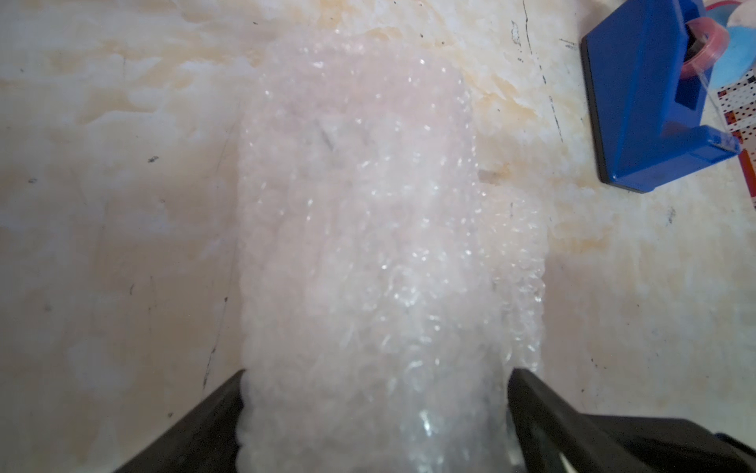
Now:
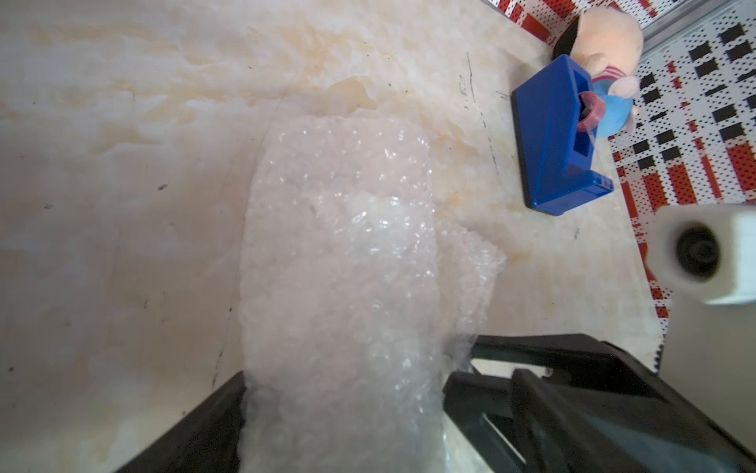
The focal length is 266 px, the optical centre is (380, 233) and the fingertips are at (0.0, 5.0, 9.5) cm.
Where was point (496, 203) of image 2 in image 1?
[560, 177]
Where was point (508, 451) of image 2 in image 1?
out of view
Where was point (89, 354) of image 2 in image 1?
[68, 343]
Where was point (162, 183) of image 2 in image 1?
[152, 155]
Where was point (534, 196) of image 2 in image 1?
[613, 167]
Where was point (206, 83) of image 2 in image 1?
[205, 42]
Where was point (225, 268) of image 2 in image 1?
[220, 250]
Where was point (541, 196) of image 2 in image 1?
[624, 167]
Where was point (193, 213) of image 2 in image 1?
[187, 189]
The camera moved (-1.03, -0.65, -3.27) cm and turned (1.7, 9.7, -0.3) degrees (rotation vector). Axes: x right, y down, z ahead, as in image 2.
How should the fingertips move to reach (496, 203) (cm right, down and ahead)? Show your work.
In image 1: (560, 177)
Lens distortion: small
Without the rotation = (560, 177) rotated by (-1.7, -9.7, 0.3) degrees = (500, 191)
Shift in y = 191 - 203 = -12 px
Pixels from centre = 191 - 233 = -42 px
Depth = (focal length · move down - pixels from centre · move ahead) / shift = (266 · (-0.65) - (-42) · (-3.27)) / (-12) = (-172.9 - 137.34) / (-12) = -310.24 / (-12) = 25.9 cm
Right of the camera ≈ 11.3 cm
Down from the camera ≈ -2.7 cm
From the fingertips = (right, down, depth) - fingertips = (11.3, -2.7, 25.9) - (0.0, 5.0, 9.5) = (11.3, -7.7, 16.4) cm
Between the fingers? no
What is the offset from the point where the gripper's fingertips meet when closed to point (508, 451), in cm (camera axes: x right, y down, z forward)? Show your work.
In image 1: out of view, so can't triangulate
Estimated depth ≈ 9.9 cm
Right of the camera ≈ 4.8 cm
Down from the camera ≈ 7.7 cm
From the fingertips = (right, down, depth) - fingertips = (4.8, 7.7, 9.9) - (0.0, 5.0, 9.5) = (4.8, 2.7, 0.4) cm
Between the fingers? no
